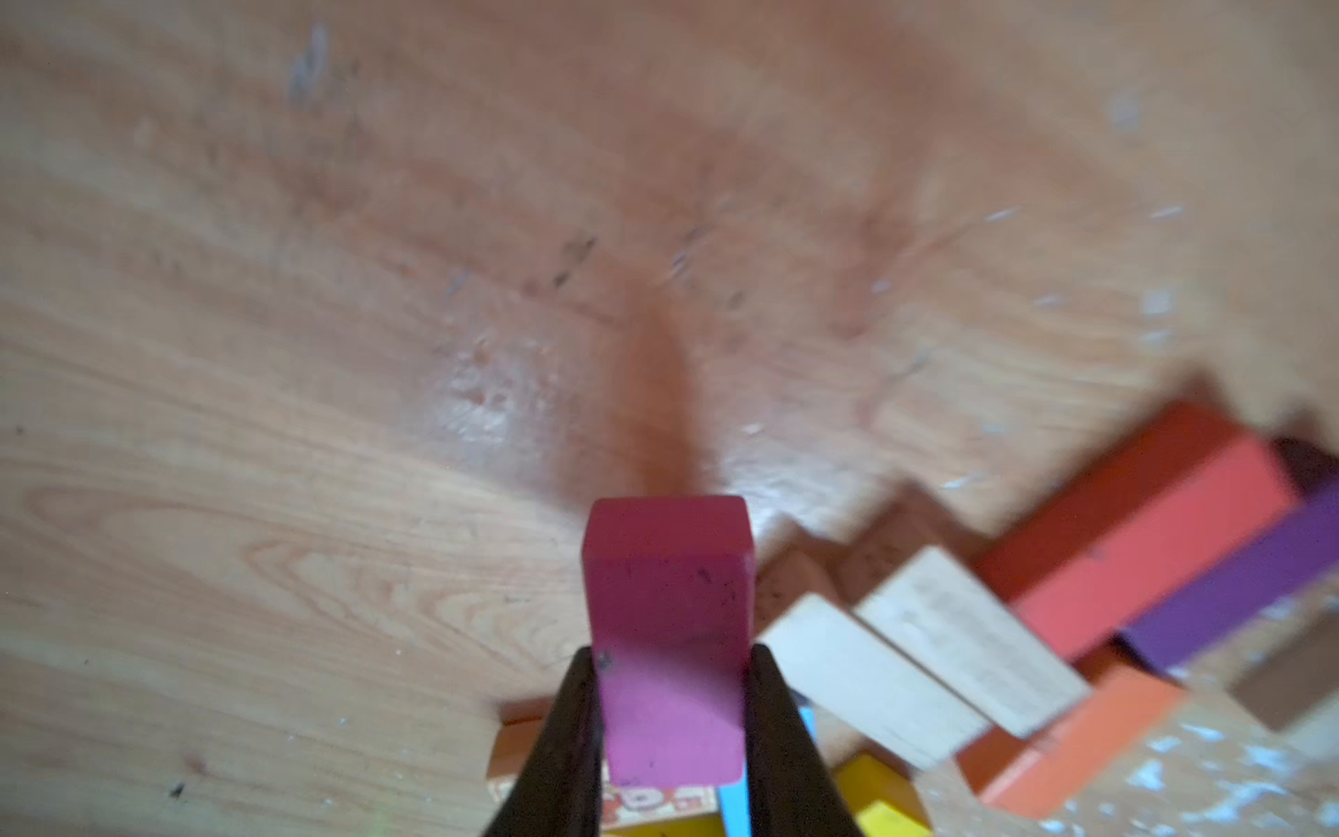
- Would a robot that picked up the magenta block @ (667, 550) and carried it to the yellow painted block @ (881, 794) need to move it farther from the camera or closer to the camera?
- farther
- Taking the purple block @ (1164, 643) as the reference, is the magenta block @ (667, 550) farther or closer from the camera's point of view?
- closer
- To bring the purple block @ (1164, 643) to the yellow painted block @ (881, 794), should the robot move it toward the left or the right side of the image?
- left
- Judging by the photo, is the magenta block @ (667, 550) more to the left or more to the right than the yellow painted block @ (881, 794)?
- left
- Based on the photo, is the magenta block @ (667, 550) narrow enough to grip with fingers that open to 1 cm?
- no
